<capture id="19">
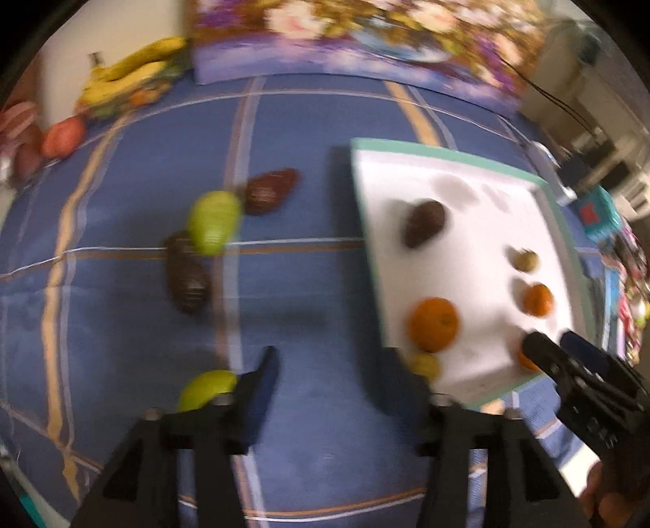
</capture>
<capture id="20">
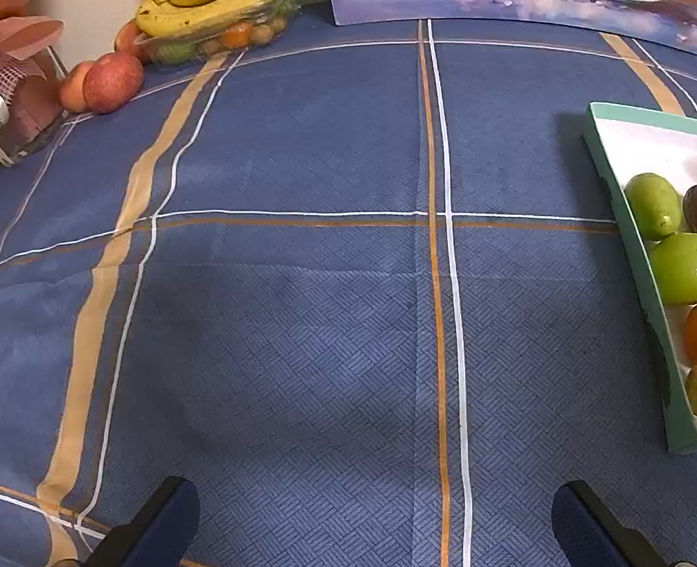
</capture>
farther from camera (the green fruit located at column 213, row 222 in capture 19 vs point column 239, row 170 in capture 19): point column 239, row 170 in capture 19
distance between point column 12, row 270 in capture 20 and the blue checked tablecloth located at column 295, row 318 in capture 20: 0.31 metres
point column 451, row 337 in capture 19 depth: 0.15 metres
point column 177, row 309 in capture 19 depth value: 0.17 metres
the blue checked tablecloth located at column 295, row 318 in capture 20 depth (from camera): 0.22 metres
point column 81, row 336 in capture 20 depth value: 0.25 metres
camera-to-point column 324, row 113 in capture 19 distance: 0.24 metres
